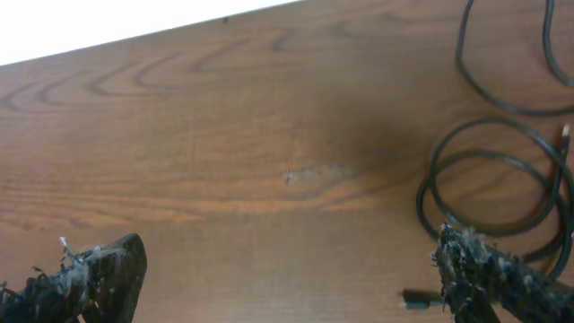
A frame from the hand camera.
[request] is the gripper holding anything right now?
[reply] No, nothing is gripped between the fingers.
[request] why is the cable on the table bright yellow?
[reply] It isn't yellow, the cable is black.
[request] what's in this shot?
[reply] A brown wood-grain surface with a coiled black cable on the right and two dark gripper tips at the bottom corners.
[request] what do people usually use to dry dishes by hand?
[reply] a dish towel
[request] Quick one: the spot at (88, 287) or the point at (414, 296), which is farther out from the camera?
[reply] point at (414, 296)
